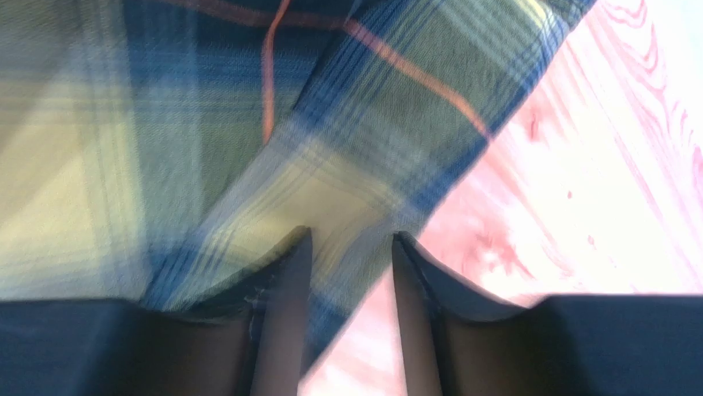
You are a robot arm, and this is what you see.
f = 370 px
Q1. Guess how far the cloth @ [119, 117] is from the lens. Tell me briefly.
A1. That's 116 mm.

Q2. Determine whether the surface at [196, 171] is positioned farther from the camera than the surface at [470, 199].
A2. No

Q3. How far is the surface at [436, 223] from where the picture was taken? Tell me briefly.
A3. About 179 mm from the camera.

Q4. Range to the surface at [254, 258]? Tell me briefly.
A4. I'd estimate 147 mm.

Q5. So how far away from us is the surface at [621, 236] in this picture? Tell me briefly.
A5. Its depth is about 246 mm.

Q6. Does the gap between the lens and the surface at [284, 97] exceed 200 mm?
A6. No

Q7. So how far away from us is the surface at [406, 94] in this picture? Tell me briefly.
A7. The surface at [406, 94] sits about 153 mm away.

